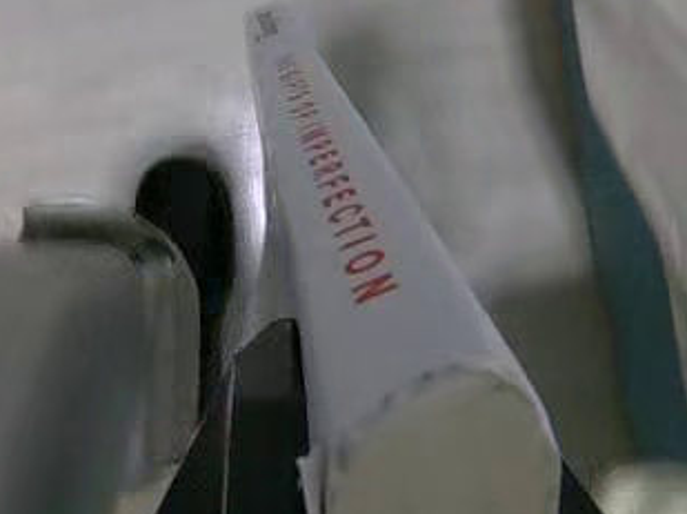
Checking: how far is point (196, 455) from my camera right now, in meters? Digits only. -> 0.077
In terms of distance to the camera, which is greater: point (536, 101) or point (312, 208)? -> point (536, 101)
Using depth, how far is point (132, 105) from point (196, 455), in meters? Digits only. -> 0.573
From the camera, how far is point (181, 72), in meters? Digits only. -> 0.621
